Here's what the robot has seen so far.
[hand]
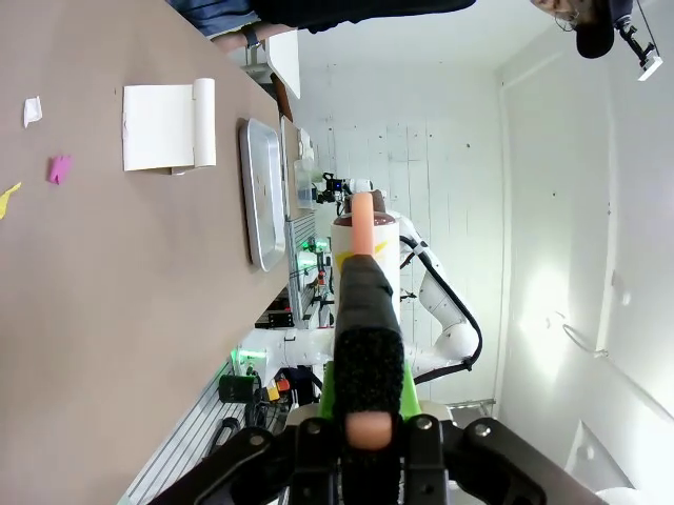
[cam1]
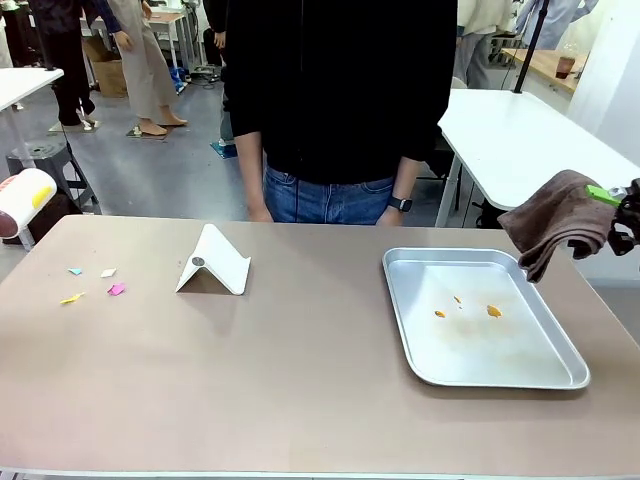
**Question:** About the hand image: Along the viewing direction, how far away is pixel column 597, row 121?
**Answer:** 1.87 metres

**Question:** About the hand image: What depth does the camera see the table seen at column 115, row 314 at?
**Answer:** 0.36 metres

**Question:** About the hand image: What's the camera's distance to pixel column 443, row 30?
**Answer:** 2.67 metres

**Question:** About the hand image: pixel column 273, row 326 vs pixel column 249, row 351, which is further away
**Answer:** pixel column 273, row 326

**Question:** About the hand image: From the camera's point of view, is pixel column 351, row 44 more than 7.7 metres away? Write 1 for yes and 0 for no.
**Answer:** 0

